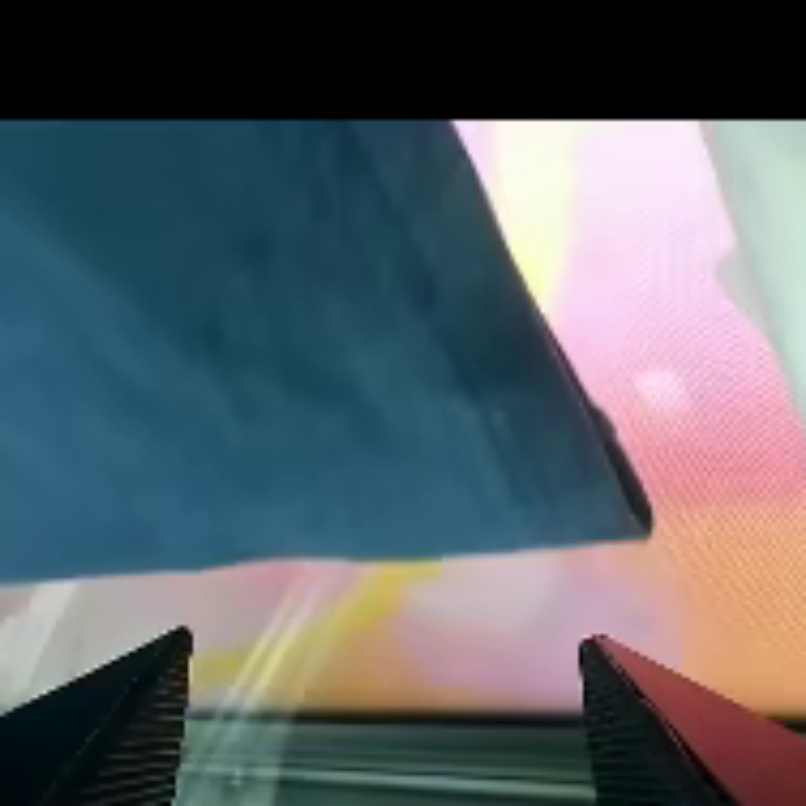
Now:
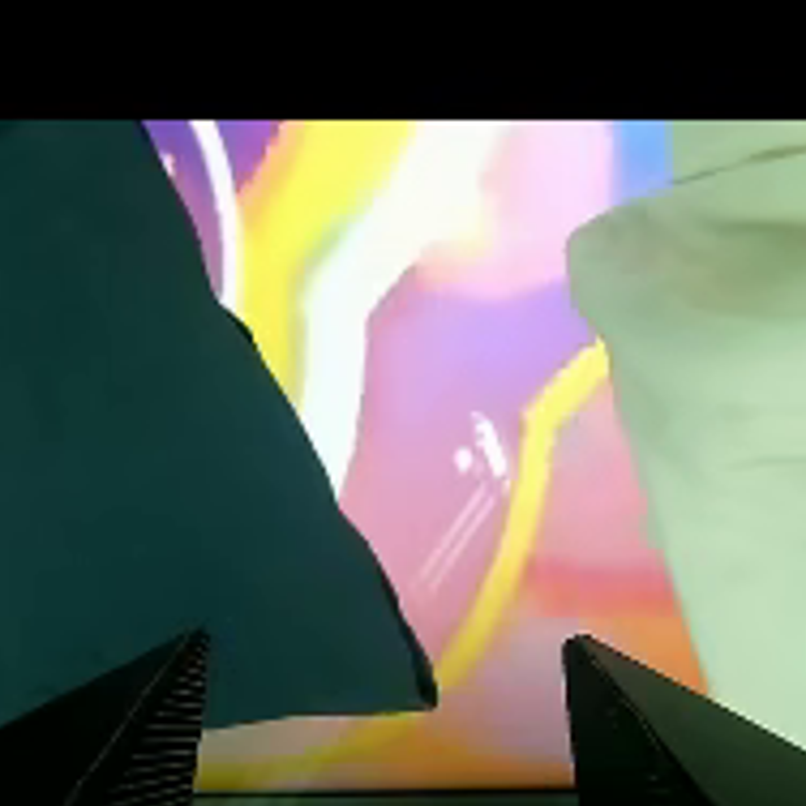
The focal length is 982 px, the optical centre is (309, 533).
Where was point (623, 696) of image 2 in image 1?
on the gripper
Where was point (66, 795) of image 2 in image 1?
on the gripper
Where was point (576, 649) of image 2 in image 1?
on the gripper
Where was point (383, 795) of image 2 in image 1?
[382, 714]
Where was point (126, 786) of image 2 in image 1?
on the gripper
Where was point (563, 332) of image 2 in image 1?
out of view
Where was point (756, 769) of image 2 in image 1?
on the gripper
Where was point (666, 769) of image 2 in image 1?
on the gripper
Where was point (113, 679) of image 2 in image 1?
on the gripper
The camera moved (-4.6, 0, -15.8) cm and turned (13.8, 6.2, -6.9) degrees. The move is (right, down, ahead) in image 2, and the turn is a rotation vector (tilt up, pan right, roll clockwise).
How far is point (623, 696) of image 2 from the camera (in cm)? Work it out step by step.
Same point in image 1: it moves with the camera, so can't triangulate
Depth ≈ 13.5 cm
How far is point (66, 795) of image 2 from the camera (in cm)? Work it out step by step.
Same point in image 1: it moves with the camera, so can't triangulate
Depth ≈ 10.9 cm
